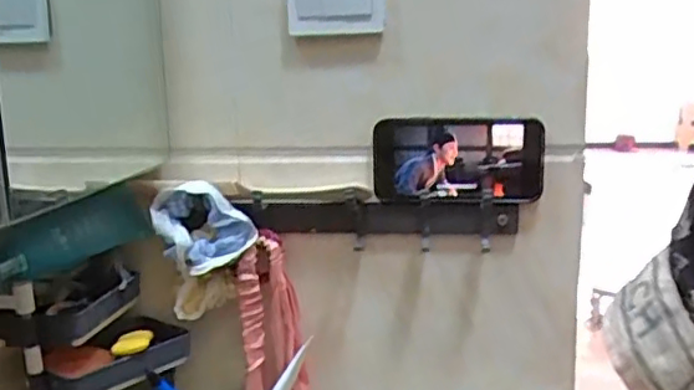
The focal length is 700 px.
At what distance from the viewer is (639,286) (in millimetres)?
346

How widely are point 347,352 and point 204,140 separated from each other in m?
0.247

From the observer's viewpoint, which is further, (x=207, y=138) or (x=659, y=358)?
(x=207, y=138)

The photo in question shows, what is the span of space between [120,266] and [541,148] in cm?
40.5

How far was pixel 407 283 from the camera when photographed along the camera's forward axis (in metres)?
0.661

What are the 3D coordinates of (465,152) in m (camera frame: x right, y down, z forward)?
(0.106, -0.038, 0.629)

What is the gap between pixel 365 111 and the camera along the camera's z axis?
0.632 meters

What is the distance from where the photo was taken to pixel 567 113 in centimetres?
61.2

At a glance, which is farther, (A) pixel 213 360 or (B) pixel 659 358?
(A) pixel 213 360

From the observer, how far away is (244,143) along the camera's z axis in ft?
2.223

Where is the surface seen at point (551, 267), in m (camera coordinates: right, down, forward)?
(0.188, 0.067, 0.645)

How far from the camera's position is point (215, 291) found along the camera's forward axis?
0.671 m

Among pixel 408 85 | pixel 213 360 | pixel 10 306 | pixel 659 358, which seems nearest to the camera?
pixel 659 358

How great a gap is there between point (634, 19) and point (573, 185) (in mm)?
153

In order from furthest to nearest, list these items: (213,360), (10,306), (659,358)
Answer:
(213,360) → (10,306) → (659,358)

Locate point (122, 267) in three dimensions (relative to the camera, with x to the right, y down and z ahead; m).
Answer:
(-0.213, 0.069, 0.668)

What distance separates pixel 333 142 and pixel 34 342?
0.314m

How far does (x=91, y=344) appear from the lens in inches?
24.57

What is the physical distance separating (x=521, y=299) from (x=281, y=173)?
25.4 centimetres

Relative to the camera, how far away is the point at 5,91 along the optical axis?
27.93 inches

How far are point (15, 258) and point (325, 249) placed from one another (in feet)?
0.883

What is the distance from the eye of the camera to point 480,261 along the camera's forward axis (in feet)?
2.114

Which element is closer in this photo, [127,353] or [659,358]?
[659,358]
